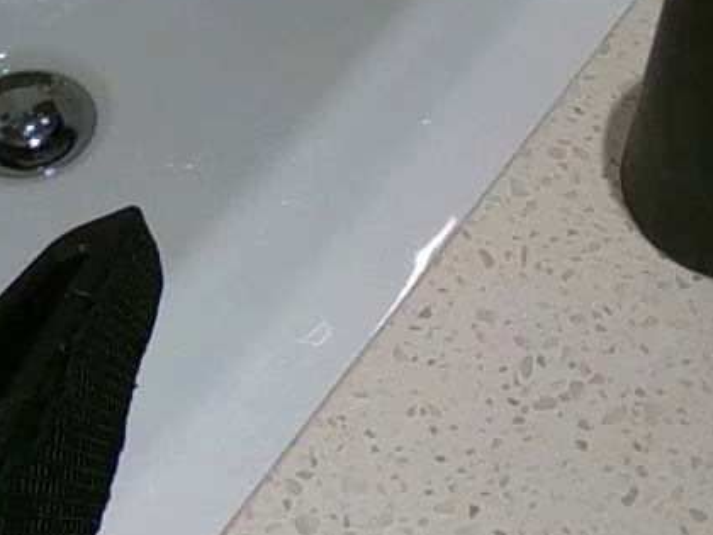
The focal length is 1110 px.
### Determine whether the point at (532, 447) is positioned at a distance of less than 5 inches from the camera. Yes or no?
No.

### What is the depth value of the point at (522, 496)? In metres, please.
It's roughly 0.267 metres from the lens.

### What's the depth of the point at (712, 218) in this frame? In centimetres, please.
Maybe 27.9 centimetres.

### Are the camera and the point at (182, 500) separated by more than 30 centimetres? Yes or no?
Yes.

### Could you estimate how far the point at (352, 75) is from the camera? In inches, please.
That's 20.1 inches.

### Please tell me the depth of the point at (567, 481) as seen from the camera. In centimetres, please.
It's about 26.9 centimetres away.

